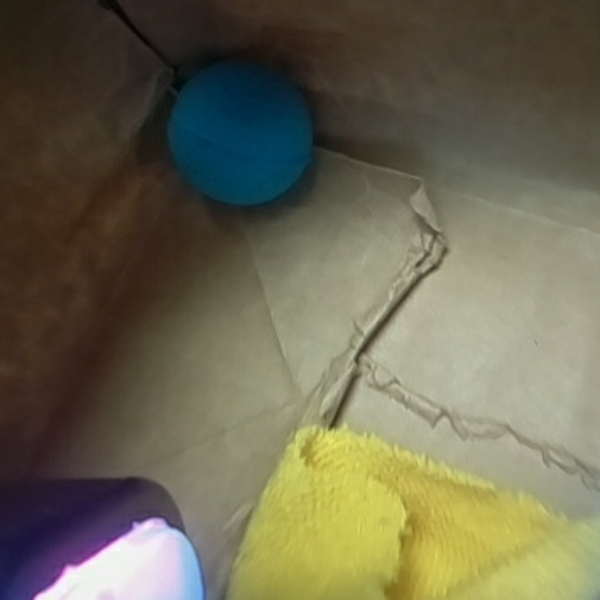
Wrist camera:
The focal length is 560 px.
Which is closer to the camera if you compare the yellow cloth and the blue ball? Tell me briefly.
It's the yellow cloth.
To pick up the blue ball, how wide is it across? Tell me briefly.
I'd say 4.1 centimeters.
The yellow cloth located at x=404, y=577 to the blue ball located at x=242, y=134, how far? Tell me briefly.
Roughly 11.5 centimeters in a straight line.
